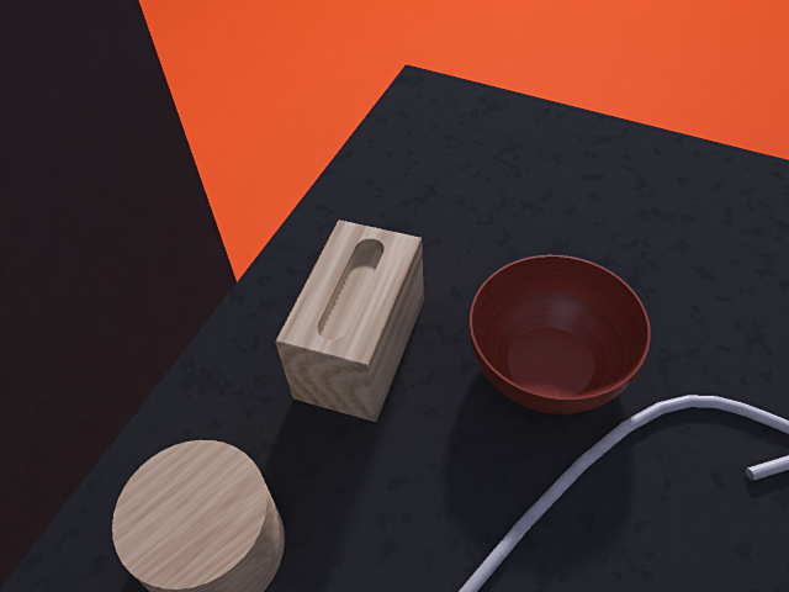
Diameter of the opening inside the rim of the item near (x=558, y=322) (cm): 8.0 cm
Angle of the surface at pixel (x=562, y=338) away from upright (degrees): 90°
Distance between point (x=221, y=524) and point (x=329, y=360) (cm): 8.1 cm
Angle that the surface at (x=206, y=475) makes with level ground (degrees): 0°
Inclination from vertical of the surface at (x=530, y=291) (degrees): 32°
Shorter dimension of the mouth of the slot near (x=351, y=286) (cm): 1.4 cm
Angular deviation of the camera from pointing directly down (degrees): 38°
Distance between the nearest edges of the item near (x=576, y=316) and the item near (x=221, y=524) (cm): 10.9 cm
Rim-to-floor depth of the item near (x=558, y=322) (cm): 3.4 cm
